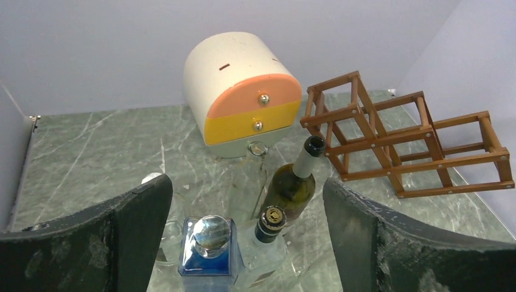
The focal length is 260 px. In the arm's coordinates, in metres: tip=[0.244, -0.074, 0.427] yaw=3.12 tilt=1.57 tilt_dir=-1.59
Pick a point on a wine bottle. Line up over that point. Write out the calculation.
Wine bottle: pixel (291, 188)
Spot straight below the gripper: (223, 254)
Error right in the image: about 0.102 m
Error up in the image: about 0.131 m
Image right, in the arm's axes = (cos(yaw), sin(yaw)) = (cos(3.12), sin(3.12)) = (-1.000, 0.022)
Image up, in the arm's axes = (-sin(yaw), cos(yaw)) = (-0.022, -1.000)
Move = error right * image right + error up * image up = 0.102 * (-1.000, 0.022) + 0.131 * (-0.022, -1.000) = (-0.105, -0.129) m
New position = tip + move = (0.244, -0.074) + (-0.105, -0.129) = (0.139, -0.203) m
Length of the move = sqrt((-0.105)^2 + (-0.129)^2) = 0.166 m
Lined up to begin with (within 0.02 m)? 0.166 >= 0.02, so no
